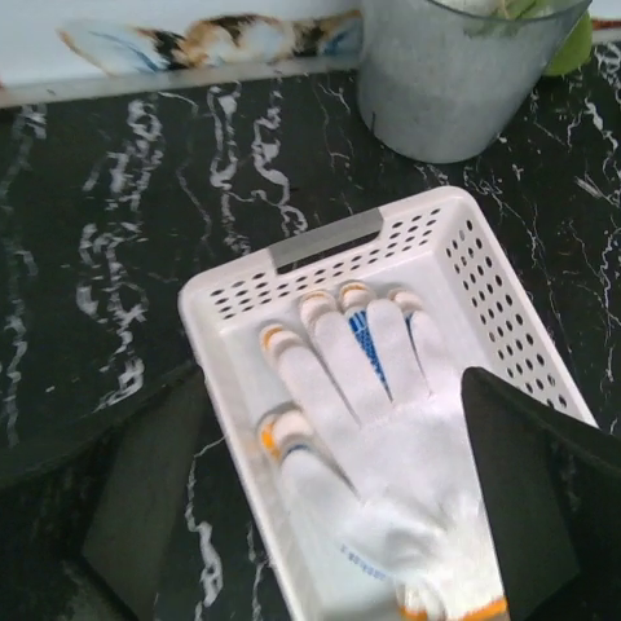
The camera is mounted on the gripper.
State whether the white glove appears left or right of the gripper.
Right

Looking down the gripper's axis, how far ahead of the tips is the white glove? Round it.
7 cm

